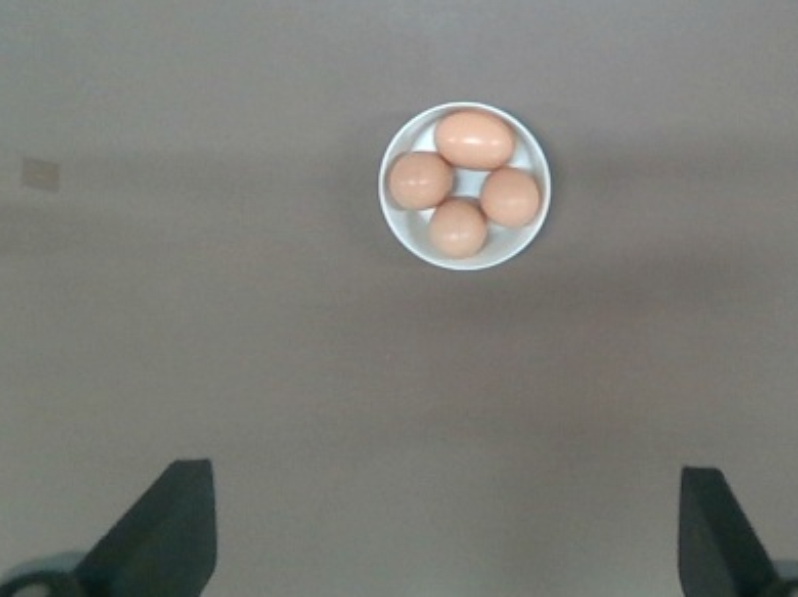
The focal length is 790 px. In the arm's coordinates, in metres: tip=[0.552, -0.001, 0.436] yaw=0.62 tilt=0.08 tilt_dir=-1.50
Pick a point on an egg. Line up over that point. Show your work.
Egg: at (471, 140)
Going straight down, the gripper lands at: (509, 175)
Error right in the picture ≈ -0.026 m
Error up in the picture ≈ 0.026 m
Picture right, in the arm's axes = (cos(yaw), sin(yaw)) = (cos(0.62), sin(0.62)) = (0.814, 0.581)
Picture up, in the arm's axes = (-sin(yaw), cos(yaw)) = (-0.581, 0.814)
Move = error right * picture right + error up * picture up = -0.026 * (0.814, 0.581) + 0.026 * (-0.581, 0.814) = (-0.036, 0.006) m
Target = tip + move = (0.552, -0.001) + (-0.036, 0.006) = (0.516, 0.005) m
Length of the move = sqrt((-0.036)^2 + 0.006^2) = 0.036 m
Lined up to begin with (within 0.02 m)? 0.036 >= 0.02, so no
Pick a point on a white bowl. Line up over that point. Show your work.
White bowl: at (408, 223)
Going straight down, the gripper lands at: (509, 175)
Error right in the picture ≈ -0.073 m
Error up in the picture ≈ -0.035 m
Picture right, in the arm's axes = (cos(yaw), sin(yaw)) = (cos(0.62), sin(0.62)) = (0.814, 0.581)
Picture up, in the arm's axes = (-sin(yaw), cos(yaw)) = (-0.581, 0.814)
Move = error right * picture right + error up * picture up = -0.073 * (0.814, 0.581) + (-0.035) * (-0.581, 0.814) = (-0.039, -0.071) m
Target = tip + move = (0.552, -0.001) + (-0.039, -0.071) = (0.513, -0.072) m
Length of the move = sqrt((-0.039)^2 + (-0.071)^2) = 0.081 m
Lined up to begin with (within 0.02 m)? 0.081 >= 0.02, so no
